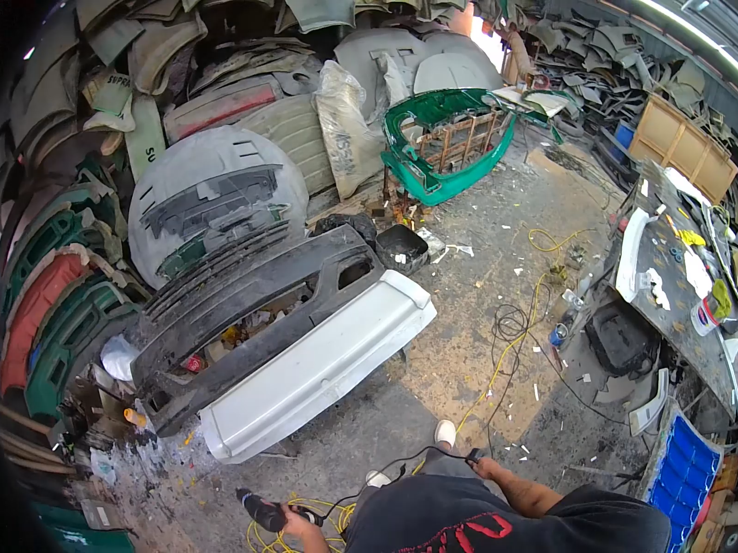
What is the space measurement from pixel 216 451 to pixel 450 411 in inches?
46.86

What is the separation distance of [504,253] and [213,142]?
93.33 inches

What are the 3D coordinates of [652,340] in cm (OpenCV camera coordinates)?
(217.1, 51.4, 131.2)

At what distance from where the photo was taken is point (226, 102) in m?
1.71

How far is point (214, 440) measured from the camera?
74.3cm

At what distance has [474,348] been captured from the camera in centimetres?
161.3

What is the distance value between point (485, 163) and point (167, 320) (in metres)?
2.96

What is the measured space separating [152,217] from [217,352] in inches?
42.43

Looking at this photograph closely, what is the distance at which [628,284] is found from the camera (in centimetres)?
81.7

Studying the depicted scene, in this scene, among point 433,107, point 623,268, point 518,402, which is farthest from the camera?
point 433,107

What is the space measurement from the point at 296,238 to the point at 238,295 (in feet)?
1.56

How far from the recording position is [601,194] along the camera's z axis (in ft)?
8.36

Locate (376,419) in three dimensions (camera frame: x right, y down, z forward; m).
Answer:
(0.023, 0.783, 1.420)

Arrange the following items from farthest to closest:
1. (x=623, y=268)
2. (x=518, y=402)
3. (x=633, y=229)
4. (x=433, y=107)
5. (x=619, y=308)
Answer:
(x=433, y=107) > (x=619, y=308) > (x=518, y=402) > (x=633, y=229) > (x=623, y=268)

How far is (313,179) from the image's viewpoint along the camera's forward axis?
2.30 m

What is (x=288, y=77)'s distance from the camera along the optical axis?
2.02 meters

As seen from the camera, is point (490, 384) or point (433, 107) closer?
point (490, 384)

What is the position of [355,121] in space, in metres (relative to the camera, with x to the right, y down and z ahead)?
(-0.147, -1.312, 2.145)

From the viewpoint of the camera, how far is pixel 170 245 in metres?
1.74

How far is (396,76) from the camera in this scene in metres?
2.53

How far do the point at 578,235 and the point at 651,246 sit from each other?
1283 millimetres

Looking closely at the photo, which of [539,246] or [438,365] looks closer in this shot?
[438,365]
